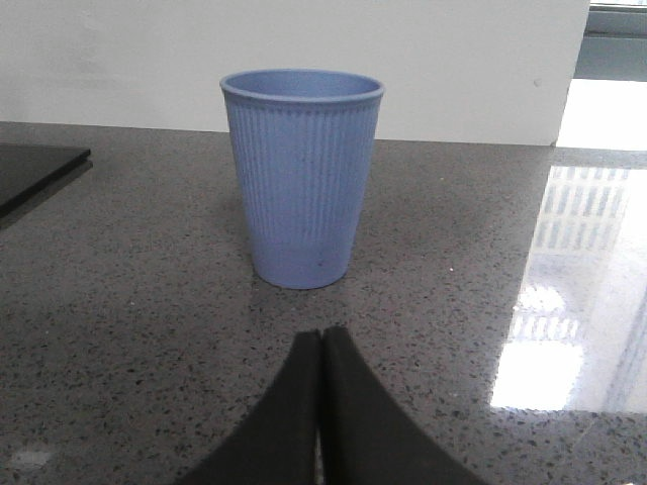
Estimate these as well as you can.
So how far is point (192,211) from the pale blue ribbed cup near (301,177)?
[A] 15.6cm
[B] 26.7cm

A

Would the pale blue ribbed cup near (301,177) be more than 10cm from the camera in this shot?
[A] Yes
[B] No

A

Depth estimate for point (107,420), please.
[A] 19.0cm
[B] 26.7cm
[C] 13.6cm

A

